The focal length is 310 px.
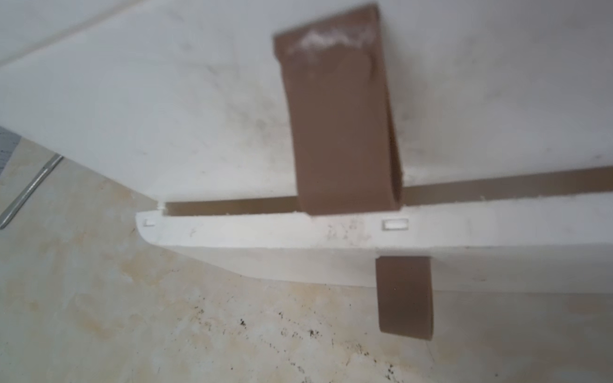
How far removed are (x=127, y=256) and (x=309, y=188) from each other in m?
0.274

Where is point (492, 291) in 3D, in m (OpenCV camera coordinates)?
(0.089, 0.044, 0.140)

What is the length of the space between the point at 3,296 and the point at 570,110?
1.587ft

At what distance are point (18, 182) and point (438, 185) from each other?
52.5 cm

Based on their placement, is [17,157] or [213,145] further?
[17,157]

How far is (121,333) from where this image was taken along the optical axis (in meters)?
0.252

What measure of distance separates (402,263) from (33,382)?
0.345 metres

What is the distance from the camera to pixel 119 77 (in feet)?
0.262

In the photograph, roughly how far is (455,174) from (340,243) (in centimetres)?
4.1

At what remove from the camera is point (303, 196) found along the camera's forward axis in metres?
0.063

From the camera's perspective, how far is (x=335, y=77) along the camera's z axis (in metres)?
0.057

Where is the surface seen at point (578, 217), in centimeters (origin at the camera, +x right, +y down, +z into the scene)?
(7.1, 0.6, 7.6)

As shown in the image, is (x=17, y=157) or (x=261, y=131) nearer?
(x=261, y=131)

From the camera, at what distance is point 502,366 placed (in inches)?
5.10

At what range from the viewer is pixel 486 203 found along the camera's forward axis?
8.7 centimetres

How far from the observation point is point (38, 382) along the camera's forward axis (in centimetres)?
27.6

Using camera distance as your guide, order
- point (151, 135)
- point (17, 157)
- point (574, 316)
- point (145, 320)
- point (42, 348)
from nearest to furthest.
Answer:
point (151, 135), point (574, 316), point (145, 320), point (42, 348), point (17, 157)

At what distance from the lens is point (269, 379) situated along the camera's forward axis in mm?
180

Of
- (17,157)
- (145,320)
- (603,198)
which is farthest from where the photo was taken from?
(17,157)

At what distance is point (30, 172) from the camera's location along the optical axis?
16.84 inches

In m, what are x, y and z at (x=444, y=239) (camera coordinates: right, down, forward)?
(0.041, 0.013, 0.090)

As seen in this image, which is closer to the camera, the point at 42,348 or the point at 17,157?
the point at 42,348
